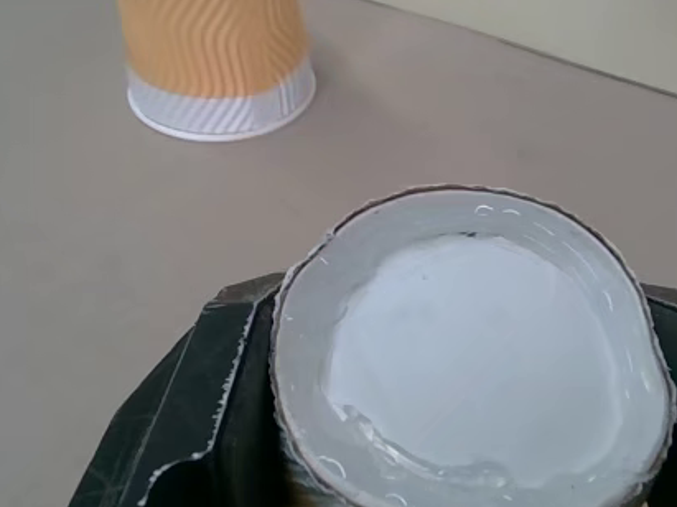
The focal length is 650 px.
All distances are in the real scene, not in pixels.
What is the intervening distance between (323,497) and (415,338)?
1.9cm

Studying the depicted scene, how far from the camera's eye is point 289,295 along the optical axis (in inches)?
3.07

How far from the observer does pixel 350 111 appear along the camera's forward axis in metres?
0.26

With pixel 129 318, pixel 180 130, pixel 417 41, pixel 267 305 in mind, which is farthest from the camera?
pixel 417 41

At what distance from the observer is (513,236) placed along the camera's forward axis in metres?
0.08

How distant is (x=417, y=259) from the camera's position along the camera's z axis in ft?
0.26

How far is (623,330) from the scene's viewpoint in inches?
2.77

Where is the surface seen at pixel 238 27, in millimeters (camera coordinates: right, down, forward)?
(-33, -76, 225)

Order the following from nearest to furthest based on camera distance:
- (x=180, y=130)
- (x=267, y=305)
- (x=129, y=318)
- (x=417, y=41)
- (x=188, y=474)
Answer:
(x=188, y=474) → (x=267, y=305) → (x=129, y=318) → (x=180, y=130) → (x=417, y=41)

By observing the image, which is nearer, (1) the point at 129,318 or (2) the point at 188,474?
(2) the point at 188,474

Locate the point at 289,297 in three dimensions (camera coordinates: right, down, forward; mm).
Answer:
(-6, 5, 78)

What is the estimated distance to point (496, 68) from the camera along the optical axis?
11.26 inches

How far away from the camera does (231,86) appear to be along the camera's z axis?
23.8 cm

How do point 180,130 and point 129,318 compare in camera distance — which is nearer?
point 129,318

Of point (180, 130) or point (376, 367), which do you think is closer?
point (376, 367)

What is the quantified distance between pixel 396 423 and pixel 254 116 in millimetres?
197

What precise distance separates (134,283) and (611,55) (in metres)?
0.24

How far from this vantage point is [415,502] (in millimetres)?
60

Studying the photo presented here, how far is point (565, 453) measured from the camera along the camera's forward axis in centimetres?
6.3

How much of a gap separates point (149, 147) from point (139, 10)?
46 mm

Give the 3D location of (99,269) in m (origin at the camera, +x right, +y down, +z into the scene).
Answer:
(-0.070, 0.005, 0.200)

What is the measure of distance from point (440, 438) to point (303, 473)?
14mm
